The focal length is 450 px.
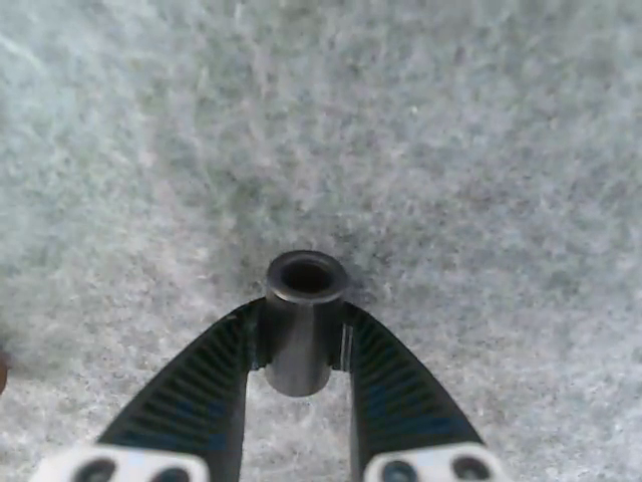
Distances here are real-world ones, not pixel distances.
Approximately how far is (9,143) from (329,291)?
8.4 cm

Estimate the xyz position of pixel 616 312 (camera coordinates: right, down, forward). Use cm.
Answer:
(7.8, 1.9, 12.4)

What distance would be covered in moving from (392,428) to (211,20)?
0.089 m

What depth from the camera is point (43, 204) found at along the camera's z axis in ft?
0.378

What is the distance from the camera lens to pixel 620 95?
0.099m

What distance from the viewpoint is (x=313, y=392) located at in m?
0.118

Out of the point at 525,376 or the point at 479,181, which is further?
the point at 525,376

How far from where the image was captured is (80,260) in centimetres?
12.2

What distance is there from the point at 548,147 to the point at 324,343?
69 millimetres

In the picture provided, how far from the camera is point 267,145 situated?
0.346ft

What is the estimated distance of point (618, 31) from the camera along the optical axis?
93 mm

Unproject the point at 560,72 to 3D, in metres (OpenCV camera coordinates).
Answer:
(0.049, -0.036, 0.097)

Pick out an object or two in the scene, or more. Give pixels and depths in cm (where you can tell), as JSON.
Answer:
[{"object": "dark sleeve", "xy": [306, 291]}, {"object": "grey mat", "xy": [482, 151], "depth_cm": 10.5}]

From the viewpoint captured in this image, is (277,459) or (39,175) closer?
(39,175)

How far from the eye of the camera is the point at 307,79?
99 millimetres

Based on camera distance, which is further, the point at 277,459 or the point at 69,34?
the point at 277,459

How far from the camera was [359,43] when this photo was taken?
0.095 metres
